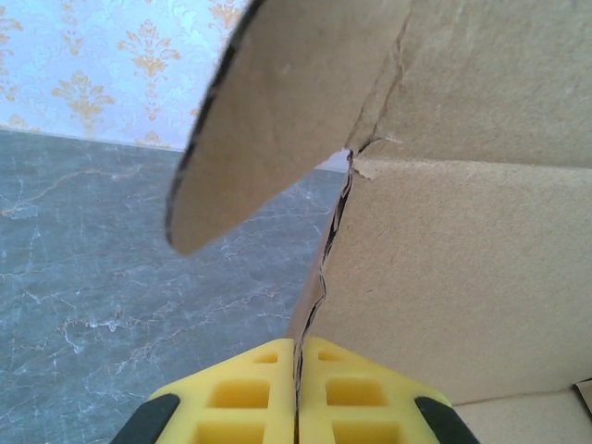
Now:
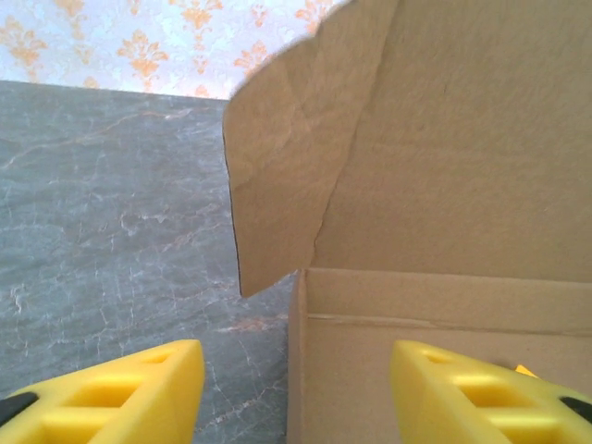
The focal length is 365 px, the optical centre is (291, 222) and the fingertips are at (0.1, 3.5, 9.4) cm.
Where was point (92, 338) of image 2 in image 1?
out of view
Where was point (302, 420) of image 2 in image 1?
out of view
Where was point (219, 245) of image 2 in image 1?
[180, 359]
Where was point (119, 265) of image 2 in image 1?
[65, 398]
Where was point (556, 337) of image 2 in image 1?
out of view
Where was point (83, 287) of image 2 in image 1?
[20, 435]
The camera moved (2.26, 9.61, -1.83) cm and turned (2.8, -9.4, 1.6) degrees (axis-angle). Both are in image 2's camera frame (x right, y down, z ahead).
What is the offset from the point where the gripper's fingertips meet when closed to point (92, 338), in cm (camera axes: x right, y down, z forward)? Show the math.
Match in image 1: out of view, so can't triangulate
Estimated depth ~ 22.3 cm
Right of the camera = (x - centre x) * depth / focal length = (92 - 291) * 22.3 / 365 = -12.2 cm
Down from the camera = (y - centre y) * depth / focal length = (338 - 222) * 22.3 / 365 = 7.1 cm
From the fingertips = (right, down, depth) - fingertips = (-12.2, 7.1, 22.3) - (0.1, 3.5, 9.4) = (-12.3, 3.6, 12.9) cm
Would the fingertips close on that exact spot? no
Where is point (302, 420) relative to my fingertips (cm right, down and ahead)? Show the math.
Match in image 1: out of view, so can't triangulate
Estimated depth ~ 19.6 cm
Right of the camera = (x - centre x) * depth / focal length = (302 - 291) * 19.6 / 365 = 0.6 cm
Down from the camera = (y - centre y) * depth / focal length = (420 - 222) * 19.6 / 365 = 10.6 cm
From the fingertips = (right, down, depth) - fingertips = (0.6, 10.6, 19.6) - (0.1, 3.5, 9.4) = (0.5, 7.1, 10.2) cm
Would the fingertips close on that exact spot? no
